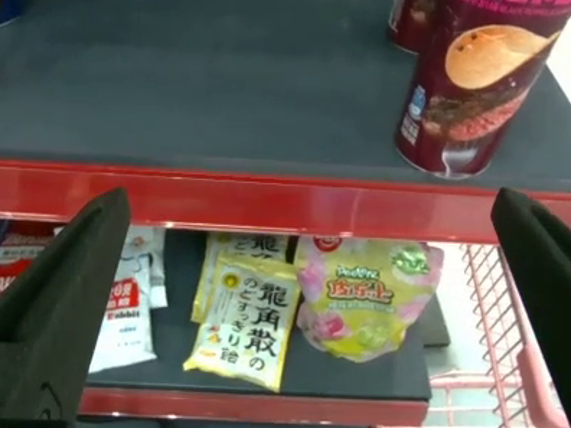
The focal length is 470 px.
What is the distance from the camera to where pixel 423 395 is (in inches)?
25.15

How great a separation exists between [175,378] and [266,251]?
0.755 feet

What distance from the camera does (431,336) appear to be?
124.4 cm

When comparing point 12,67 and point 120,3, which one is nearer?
point 12,67

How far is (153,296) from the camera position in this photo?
2.174 feet

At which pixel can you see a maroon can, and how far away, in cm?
(483, 61), 24.6 cm

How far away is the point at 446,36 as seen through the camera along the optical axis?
24.8 centimetres

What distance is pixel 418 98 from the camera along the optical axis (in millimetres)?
281

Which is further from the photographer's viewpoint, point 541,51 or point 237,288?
point 237,288

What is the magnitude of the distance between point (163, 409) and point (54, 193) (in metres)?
0.44

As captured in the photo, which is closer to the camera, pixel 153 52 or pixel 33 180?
pixel 33 180

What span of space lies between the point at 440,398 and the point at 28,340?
1.22 m

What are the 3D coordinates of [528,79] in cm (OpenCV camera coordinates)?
(13.0, -7.2, 25.6)

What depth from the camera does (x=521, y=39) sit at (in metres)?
0.23

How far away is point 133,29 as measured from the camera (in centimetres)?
40.8

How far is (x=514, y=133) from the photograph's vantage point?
0.34m

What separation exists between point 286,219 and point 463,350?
1094 millimetres

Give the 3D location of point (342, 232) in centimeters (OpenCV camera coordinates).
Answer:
(3.7, 1.3, 31.2)
